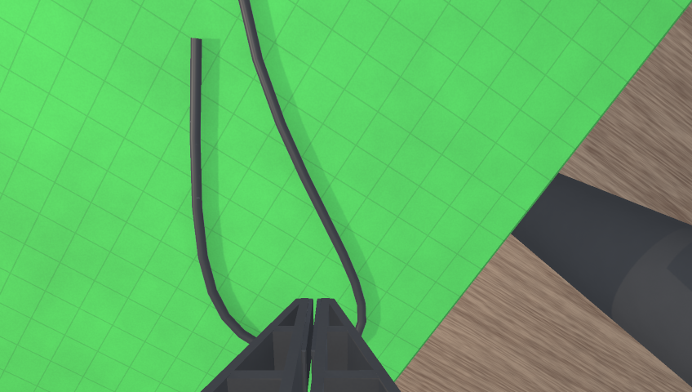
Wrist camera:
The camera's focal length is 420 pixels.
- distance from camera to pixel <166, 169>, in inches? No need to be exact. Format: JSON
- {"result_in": 8}
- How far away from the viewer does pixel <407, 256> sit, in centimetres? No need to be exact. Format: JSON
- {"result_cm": 21}
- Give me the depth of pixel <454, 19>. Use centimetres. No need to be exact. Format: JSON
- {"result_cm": 18}
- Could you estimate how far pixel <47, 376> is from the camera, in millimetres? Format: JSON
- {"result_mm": 220}
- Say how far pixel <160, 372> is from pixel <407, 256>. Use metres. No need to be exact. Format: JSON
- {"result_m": 0.14}
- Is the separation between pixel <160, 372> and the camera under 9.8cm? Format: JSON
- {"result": false}
